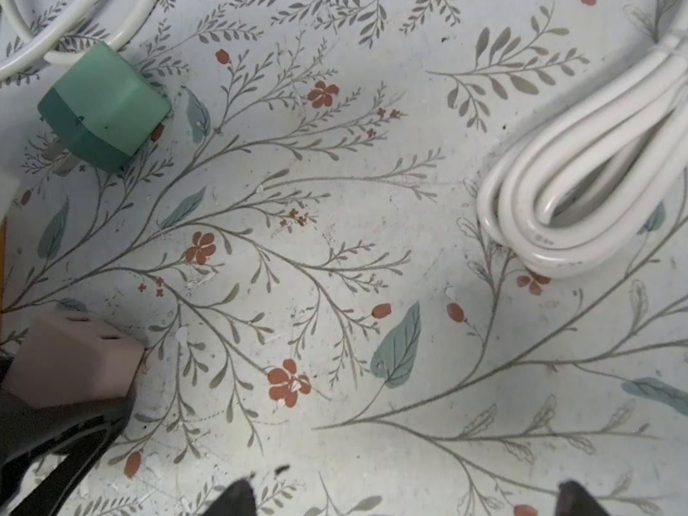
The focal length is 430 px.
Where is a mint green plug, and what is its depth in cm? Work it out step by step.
Pixel: (99, 107)
Opposite edges: (66, 148), (137, 73)
Size in the image = √((137 - 66)² + (148 - 73)²) = 103 px
True size ≈ 4.7 cm
Distance from the camera = focal length · true size / size in the image = 430 · 4.7 / 103 = 19.6 cm
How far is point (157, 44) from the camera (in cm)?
24.0
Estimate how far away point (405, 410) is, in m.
0.171
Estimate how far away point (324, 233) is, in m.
0.194
